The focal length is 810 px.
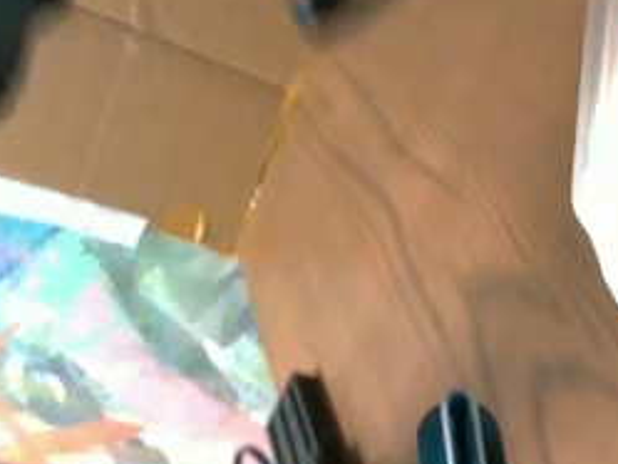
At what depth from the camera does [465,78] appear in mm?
574

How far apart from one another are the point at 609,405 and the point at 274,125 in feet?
2.15

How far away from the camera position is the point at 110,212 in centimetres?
96.3

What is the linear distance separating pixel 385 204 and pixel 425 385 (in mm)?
176

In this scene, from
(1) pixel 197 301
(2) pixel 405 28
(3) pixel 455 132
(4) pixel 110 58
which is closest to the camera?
(3) pixel 455 132

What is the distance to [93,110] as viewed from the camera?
2.982 ft

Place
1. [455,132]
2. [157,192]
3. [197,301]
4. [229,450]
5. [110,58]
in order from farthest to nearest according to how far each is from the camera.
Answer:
[229,450]
[197,301]
[157,192]
[110,58]
[455,132]

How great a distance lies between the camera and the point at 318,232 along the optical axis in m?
0.75

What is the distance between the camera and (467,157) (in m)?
0.54

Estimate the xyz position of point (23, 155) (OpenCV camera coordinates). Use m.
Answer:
(-0.293, -0.078, 0.919)

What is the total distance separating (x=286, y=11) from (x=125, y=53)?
0.17 m

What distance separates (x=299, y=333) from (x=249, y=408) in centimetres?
42.9

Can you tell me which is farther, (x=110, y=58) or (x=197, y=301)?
(x=197, y=301)

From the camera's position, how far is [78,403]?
42.44 inches

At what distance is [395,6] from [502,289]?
1.212 ft

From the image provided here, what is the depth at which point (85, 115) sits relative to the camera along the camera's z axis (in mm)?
910

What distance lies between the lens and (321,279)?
0.71 m

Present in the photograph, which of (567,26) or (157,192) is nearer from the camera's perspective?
(567,26)

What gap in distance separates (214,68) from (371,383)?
0.46 metres

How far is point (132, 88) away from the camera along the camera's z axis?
2.969 feet

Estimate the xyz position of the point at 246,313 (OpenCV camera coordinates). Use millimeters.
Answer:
(-76, 107, 1063)

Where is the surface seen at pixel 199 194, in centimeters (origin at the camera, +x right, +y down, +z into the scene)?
(-12.1, -4.1, 97.0)

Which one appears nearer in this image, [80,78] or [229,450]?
[80,78]
